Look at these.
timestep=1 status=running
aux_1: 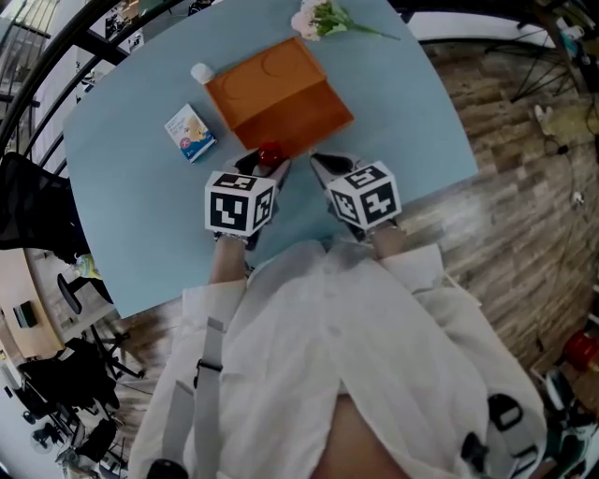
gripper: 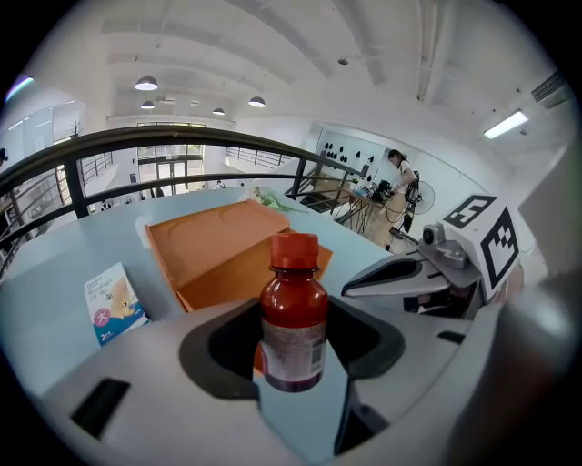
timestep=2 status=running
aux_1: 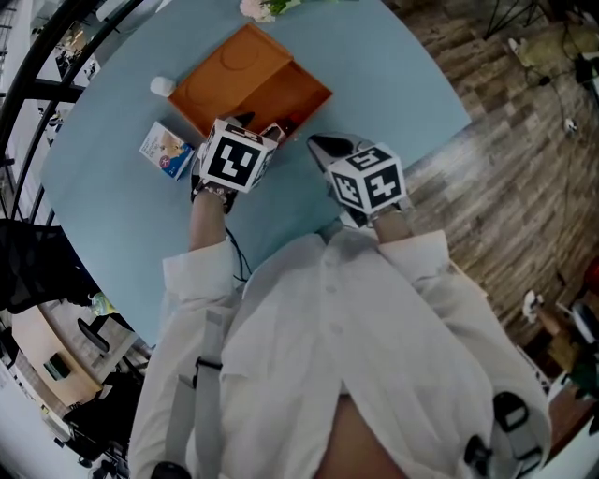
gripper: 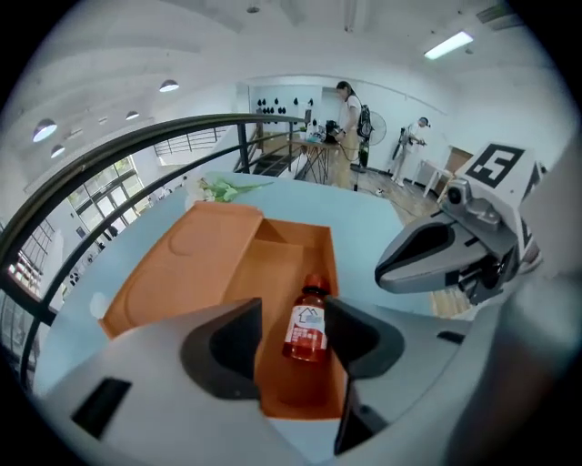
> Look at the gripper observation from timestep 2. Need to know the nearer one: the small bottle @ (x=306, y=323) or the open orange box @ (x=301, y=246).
That would be the small bottle.
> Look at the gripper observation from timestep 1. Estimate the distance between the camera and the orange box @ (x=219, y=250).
It's 7 inches away.
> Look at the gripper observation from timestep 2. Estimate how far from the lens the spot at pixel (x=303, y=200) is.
It's 16 inches away.
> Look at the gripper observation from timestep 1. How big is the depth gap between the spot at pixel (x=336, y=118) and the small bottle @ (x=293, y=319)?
By about 116 inches.
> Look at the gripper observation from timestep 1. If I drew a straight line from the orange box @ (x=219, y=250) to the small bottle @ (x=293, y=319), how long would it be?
About 6 inches apart.
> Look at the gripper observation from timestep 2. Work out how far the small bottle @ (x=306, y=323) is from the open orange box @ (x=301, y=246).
They're about 6 inches apart.
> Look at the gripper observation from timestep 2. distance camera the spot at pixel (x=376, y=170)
Depth: 126 inches.
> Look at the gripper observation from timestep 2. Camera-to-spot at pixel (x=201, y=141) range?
134 inches or so.
